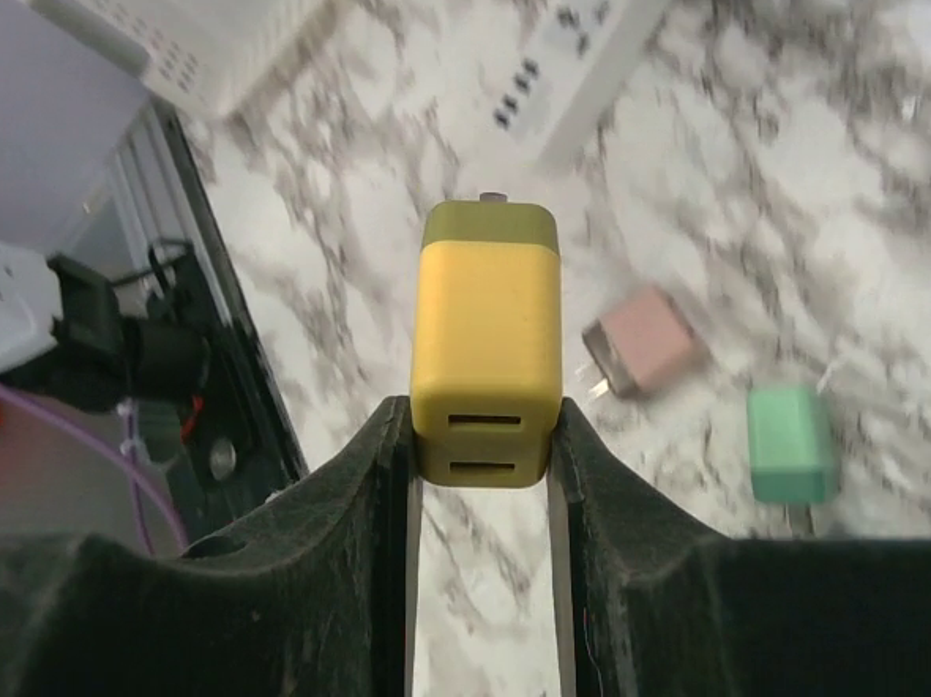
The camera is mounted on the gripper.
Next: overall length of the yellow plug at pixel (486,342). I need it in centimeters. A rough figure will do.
approximately 6 cm
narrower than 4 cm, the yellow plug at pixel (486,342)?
yes
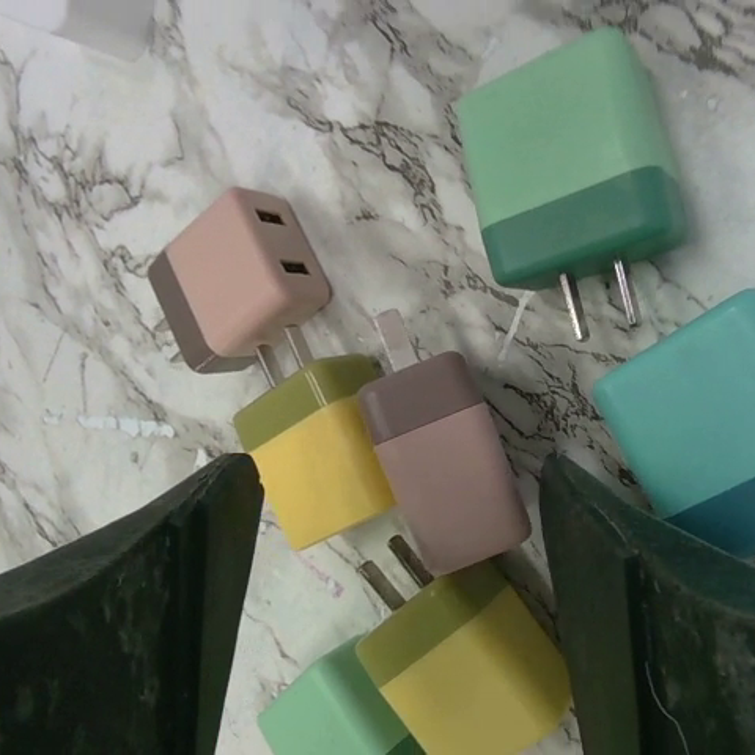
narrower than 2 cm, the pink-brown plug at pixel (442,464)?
no
